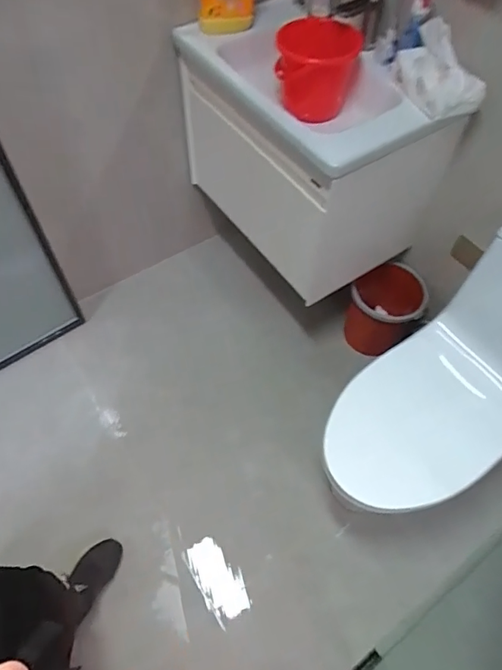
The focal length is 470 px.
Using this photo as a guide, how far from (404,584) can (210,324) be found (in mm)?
1094

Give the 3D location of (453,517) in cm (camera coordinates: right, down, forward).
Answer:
(63.6, 57.5, 147.3)

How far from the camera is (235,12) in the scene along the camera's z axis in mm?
1285

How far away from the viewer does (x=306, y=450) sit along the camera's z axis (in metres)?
1.591

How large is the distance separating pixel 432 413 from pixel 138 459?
1035mm

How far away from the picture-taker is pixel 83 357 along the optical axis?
5.727 ft

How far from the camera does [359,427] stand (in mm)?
1131

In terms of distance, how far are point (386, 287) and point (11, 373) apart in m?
1.385

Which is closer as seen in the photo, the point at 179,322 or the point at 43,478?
the point at 43,478

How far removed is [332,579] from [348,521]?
0.608ft

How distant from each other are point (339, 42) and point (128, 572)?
155.9 centimetres

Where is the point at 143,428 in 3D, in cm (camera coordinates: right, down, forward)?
(-39.7, 34.3, 172.5)

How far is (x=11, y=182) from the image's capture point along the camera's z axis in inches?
58.69

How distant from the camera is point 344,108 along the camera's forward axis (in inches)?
50.64

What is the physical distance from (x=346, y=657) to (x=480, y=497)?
2.106 feet

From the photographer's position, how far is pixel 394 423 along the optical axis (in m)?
1.156

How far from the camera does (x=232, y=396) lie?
175.4 cm

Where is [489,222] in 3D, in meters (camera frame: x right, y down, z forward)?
(0.748, -0.352, 1.472)

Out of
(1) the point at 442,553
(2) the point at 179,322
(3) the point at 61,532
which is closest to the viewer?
(1) the point at 442,553

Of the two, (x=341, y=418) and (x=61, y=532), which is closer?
(x=341, y=418)

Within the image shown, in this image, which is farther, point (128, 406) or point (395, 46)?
point (128, 406)

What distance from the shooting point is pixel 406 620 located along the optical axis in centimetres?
129.2

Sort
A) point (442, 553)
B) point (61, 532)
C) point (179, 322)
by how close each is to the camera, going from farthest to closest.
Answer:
point (179, 322) > point (61, 532) > point (442, 553)
